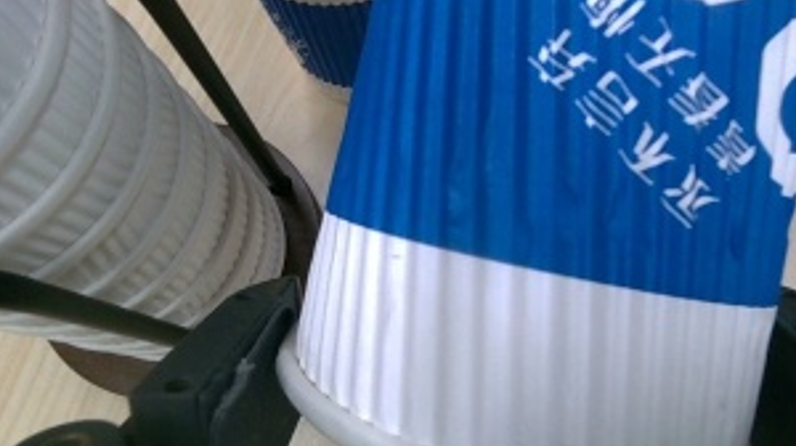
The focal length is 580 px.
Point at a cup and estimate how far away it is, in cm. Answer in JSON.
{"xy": [555, 221], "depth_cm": 6.1}
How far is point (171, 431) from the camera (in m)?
0.065
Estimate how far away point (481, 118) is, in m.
0.060
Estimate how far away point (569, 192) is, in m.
0.060
